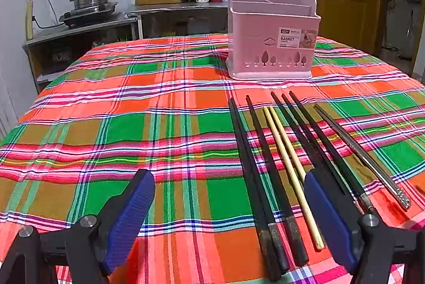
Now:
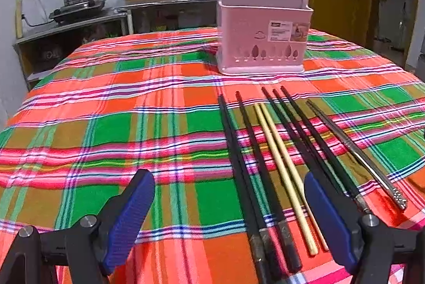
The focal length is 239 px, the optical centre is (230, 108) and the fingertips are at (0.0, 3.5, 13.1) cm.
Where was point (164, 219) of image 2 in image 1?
[177, 213]
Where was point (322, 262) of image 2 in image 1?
[327, 257]
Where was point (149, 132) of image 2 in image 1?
[161, 132]
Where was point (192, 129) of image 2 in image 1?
[203, 129]
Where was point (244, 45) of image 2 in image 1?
[255, 51]
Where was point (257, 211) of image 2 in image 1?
[266, 208]
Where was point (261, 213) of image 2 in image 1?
[270, 209]
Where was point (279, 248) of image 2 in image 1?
[286, 242]
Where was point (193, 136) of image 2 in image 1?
[204, 136]
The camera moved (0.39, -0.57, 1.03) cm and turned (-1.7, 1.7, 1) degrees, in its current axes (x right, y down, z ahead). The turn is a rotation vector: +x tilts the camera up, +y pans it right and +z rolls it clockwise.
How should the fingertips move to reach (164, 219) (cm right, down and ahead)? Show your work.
Match in image 1: (177, 213)
Lens distortion: too large to triangulate
Depth by eye ≈ 15.7 cm
Right of the camera ≈ -4.8 cm
Down from the camera ≈ 8.2 cm
Offset = (right, down, depth) - fingertips = (-4.8, 8.2, 15.7) - (0.0, 3.5, 13.1) = (-4.8, 4.7, 2.6) cm
Between the fingers? no
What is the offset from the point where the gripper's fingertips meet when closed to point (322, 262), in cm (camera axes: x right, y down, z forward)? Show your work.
Match in image 1: (327, 257)
Lens distortion: too large to triangulate
Depth by eye ≈ 12.8 cm
Right of the camera ≈ 6.2 cm
Down from the camera ≈ 10.4 cm
Offset = (right, down, depth) - fingertips = (6.2, 10.4, 12.8) - (0.0, 3.5, 13.1) = (6.2, 6.9, -0.3) cm
Between the fingers? no
